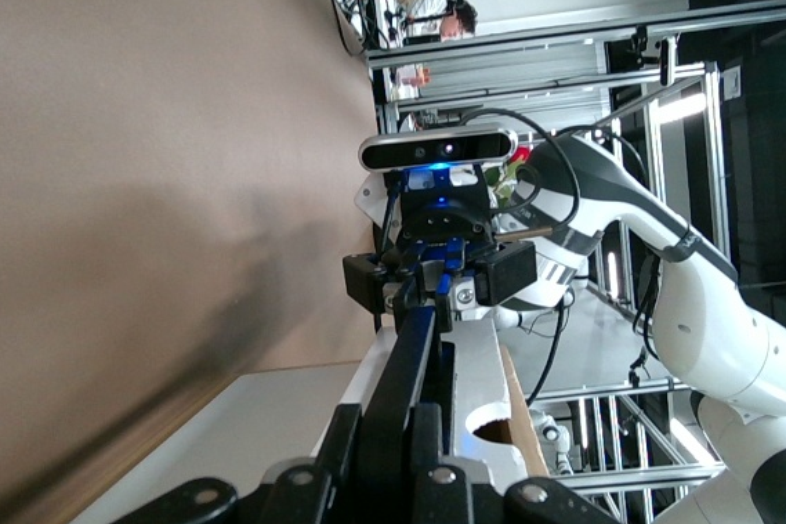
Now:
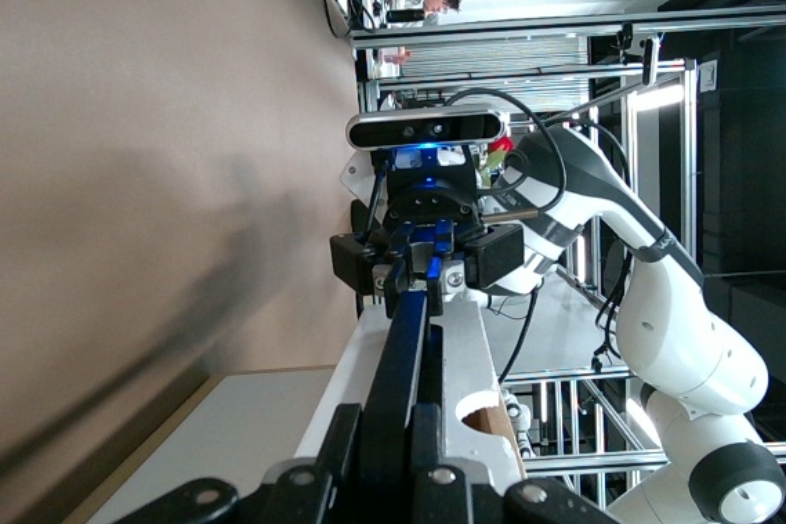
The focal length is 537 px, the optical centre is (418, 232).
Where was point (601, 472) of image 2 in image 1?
[646, 488]
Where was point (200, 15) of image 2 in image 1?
[209, 18]
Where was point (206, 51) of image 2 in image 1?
[215, 53]
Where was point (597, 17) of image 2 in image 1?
[612, 22]
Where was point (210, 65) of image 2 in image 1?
[220, 66]
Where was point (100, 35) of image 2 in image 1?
[105, 24]
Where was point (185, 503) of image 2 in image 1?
on the gripper
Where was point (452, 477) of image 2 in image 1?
on the gripper
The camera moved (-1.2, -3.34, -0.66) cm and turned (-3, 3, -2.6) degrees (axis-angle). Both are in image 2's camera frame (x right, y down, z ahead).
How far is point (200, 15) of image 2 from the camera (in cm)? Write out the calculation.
Match in image 1: (209, 18)
Lens distortion: small
With the camera's turn undone = (209, 18) rotated by (3, -3, 2.6) degrees = (182, -31)
Parallax in y = -31 - 15 = -46 px
Pixels from centre = -31 - 232 = -263 px
Depth = (focal length * move down - pixels from centre * move ahead) / parallax = (537 * (-3.34) - (-263) * (-0.66)) / (-46) = (-1793.58 - 173.58) / (-46) = -1967.16 / (-46) = 42.8 cm
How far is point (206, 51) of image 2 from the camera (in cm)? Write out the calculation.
Match in image 1: (215, 53)
Lens distortion: small
With the camera's turn undone = (215, 53) rotated by (3, -3, 2.6) degrees = (187, 7)
Parallax in y = 7 - 51 = -44 px
Pixels from centre = 7 - 232 = -225 px
Depth = (focal length * move down - pixels from centre * move ahead) / parallax = (537 * (-3.34) - (-225) * (-0.66)) / (-44) = (-1793.58 - 148.5) / (-44) = -1942.08 / (-44) = 44.1 cm
